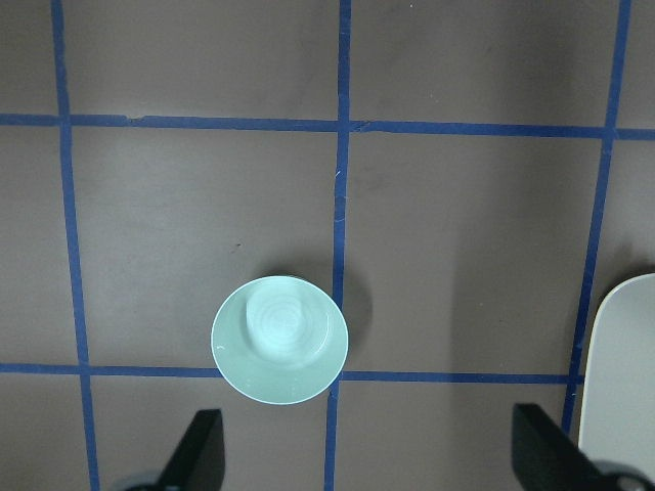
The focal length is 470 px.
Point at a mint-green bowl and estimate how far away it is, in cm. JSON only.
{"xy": [278, 331], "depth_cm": 45.0}
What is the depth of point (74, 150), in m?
0.415
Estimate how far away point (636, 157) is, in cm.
42.0
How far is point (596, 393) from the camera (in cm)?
46.1
